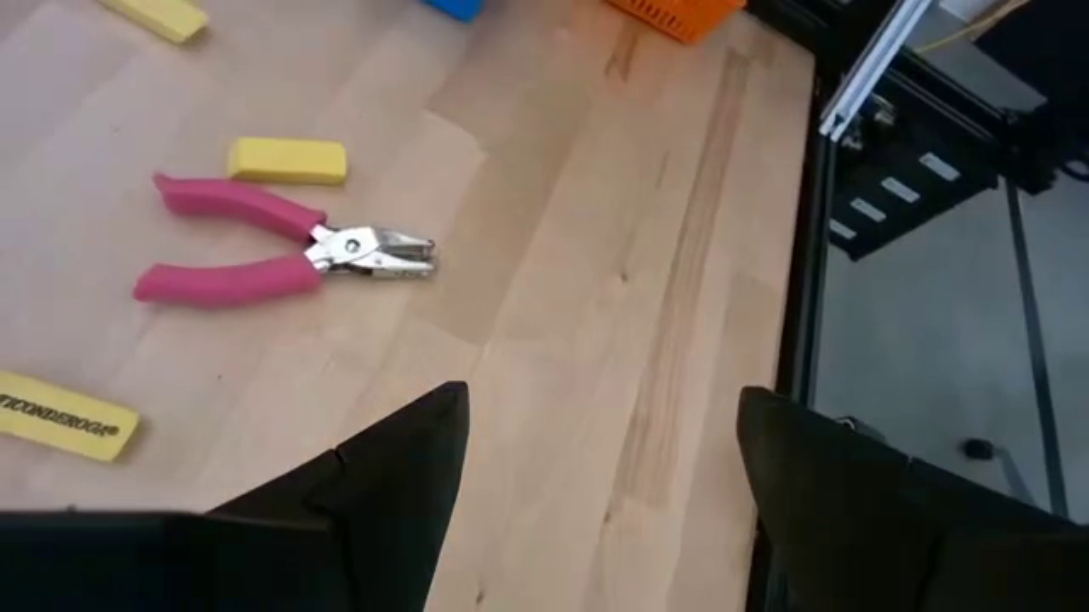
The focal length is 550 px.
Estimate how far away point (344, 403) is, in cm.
26.8
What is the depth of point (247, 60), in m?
0.320
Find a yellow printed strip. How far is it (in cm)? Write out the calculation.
Position in the image: (65, 417)
Opposite edges: (55, 448), (72, 391)
Span in the image = √((72 − 55)² + (448 − 391)²) = 59 px
Real span ≈ 2.3 cm
Distance from the camera = focal length × real span / span in the image = 550 × 2.3 / 59 = 21.4 cm
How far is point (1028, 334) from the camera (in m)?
2.011
